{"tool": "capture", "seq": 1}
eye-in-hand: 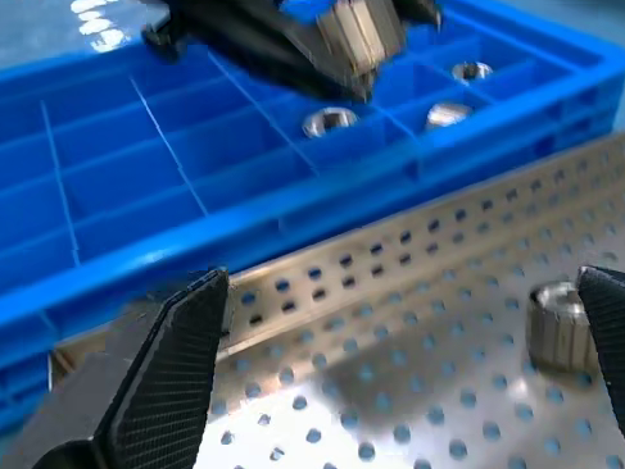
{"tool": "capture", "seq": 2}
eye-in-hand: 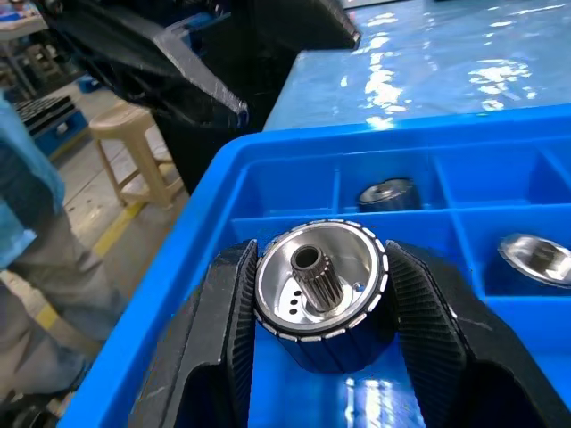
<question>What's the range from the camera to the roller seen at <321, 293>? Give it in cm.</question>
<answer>8.6 cm</answer>
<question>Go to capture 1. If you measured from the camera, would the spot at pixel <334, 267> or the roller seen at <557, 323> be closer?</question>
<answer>the roller seen at <557, 323></answer>
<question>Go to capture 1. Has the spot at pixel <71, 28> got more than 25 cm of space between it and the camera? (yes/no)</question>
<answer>yes</answer>
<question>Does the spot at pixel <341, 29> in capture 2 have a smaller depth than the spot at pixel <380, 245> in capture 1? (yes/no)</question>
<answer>yes</answer>
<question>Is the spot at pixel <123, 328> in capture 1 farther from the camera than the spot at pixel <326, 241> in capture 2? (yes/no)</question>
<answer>no</answer>
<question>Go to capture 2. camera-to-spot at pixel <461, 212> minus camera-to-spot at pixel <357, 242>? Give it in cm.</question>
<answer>6.0 cm</answer>
